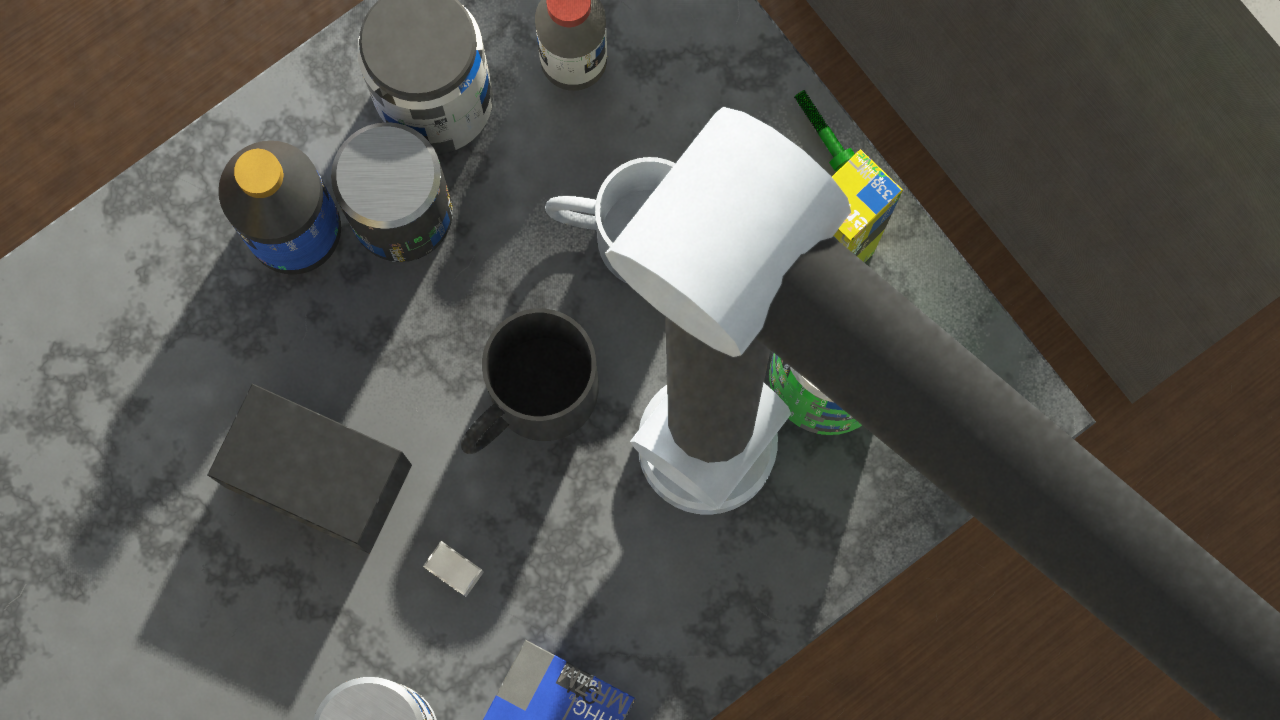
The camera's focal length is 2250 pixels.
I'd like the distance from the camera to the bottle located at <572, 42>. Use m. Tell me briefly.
Roughly 1.54 m.
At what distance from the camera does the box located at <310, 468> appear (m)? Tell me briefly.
About 1.52 m.
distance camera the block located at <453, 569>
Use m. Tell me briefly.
Depth: 1.55 m.
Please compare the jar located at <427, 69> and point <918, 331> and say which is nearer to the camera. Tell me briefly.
Looks like point <918, 331>.
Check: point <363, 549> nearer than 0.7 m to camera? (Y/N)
N
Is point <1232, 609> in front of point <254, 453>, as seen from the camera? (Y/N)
Y
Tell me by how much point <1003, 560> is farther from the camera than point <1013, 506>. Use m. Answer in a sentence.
The gap is 1.22 m.
